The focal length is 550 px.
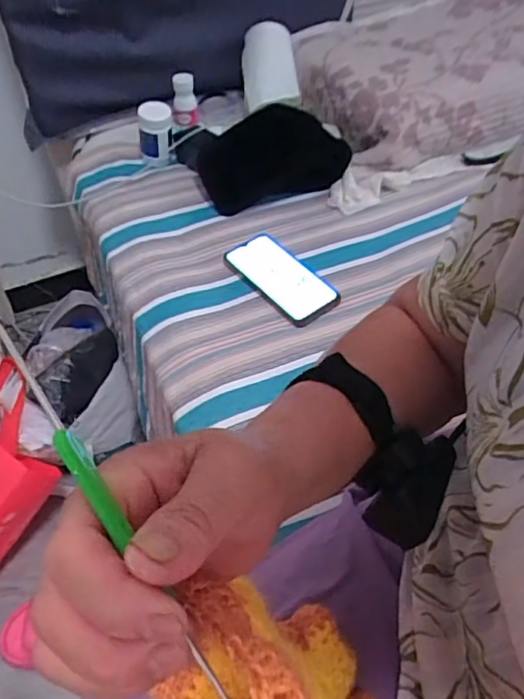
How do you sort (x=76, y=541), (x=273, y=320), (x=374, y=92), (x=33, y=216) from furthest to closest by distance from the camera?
1. (x=33, y=216)
2. (x=374, y=92)
3. (x=273, y=320)
4. (x=76, y=541)

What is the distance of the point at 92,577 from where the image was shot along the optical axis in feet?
0.51

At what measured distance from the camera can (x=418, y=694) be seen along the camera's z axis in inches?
14.44

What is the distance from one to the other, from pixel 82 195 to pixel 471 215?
72.9cm

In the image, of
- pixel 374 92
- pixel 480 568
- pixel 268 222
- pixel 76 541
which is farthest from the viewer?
pixel 374 92

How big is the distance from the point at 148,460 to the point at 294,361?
477mm

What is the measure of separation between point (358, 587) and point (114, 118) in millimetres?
997

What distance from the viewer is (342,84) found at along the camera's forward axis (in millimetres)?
1006

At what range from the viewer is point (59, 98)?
1038 mm

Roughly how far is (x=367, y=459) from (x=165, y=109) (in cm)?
84.5

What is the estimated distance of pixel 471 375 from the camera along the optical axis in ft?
1.09

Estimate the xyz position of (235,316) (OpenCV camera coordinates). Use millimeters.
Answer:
(-34, -43, 721)

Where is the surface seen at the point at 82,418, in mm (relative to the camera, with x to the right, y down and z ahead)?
(-311, 119, 963)

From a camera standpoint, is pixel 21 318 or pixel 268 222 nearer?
pixel 268 222

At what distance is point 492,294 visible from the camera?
0.31m

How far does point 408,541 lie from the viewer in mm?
294

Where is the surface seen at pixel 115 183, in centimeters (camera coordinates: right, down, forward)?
(-24.7, -27.9, 93.4)

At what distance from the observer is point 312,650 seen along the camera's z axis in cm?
32.7

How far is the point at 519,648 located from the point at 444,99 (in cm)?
93.2

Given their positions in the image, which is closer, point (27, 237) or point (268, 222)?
point (268, 222)

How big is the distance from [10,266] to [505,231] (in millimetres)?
1362

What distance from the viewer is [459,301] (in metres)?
0.34

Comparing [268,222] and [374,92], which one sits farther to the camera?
[374,92]
